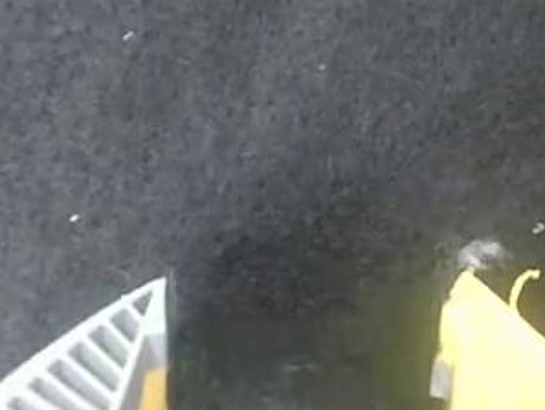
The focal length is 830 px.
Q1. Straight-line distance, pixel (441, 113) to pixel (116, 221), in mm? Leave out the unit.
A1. 57

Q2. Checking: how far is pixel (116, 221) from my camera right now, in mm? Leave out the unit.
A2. 140

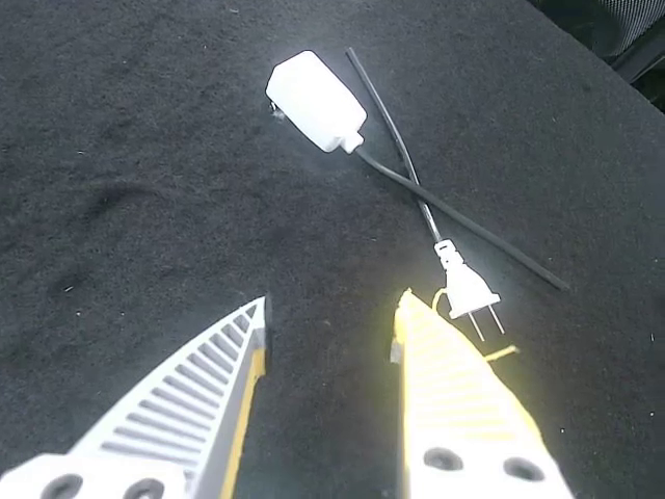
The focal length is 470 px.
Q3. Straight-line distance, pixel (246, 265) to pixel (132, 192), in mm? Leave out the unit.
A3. 63

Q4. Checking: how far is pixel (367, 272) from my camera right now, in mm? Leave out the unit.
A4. 236

